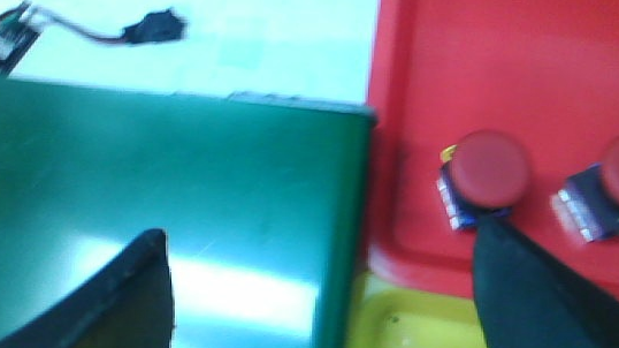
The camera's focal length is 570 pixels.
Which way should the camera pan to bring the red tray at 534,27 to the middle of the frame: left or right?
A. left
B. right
B. right

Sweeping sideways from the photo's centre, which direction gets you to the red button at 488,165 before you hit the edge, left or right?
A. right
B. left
A. right

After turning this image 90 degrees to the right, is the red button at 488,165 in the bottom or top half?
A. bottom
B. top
A. bottom

